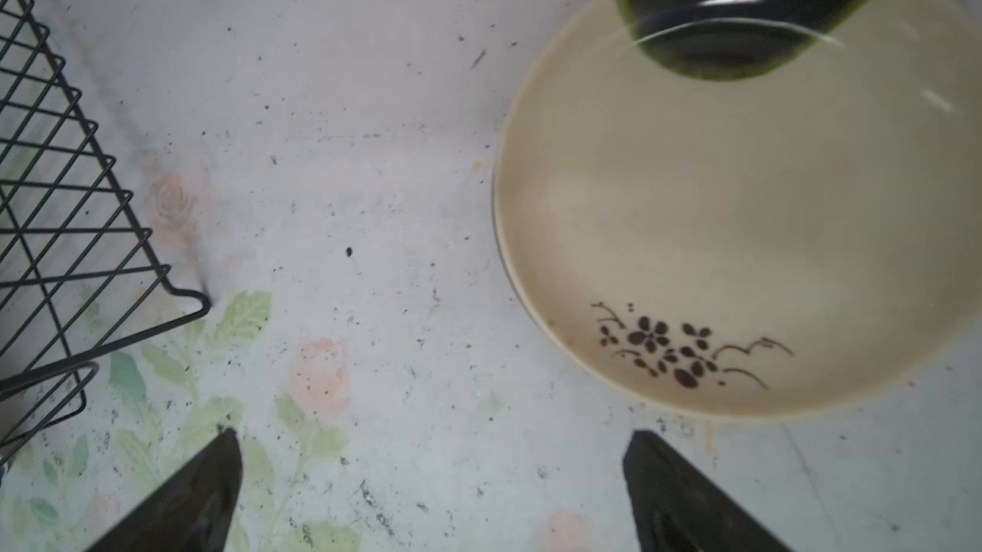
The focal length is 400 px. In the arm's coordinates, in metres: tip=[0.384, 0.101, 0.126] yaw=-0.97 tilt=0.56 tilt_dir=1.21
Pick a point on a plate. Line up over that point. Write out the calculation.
Plate: pixel (755, 185)
Spot straight below the gripper: (505, 329)
Error right in the image: about 0.097 m
Error up in the image: about 0.064 m
Image right, in the arm's axes = (cos(yaw), sin(yaw)) = (cos(-0.97), sin(-0.97)) = (0.565, -0.825)
Image up, in the arm's axes = (-sin(yaw), cos(yaw)) = (0.825, 0.565)
Move = error right * image right + error up * image up = 0.097 * (0.565, -0.825) + 0.064 * (0.825, 0.565) = (0.108, -0.044) m
Goal = tip + move = (0.384, 0.101) + (0.108, -0.044) = (0.492, 0.057) m
Distance to move = sqrt(0.108^2 + (-0.044)^2) = 0.117 m
Already lined up (within 0.02 m)? 0.117 >= 0.02, so no
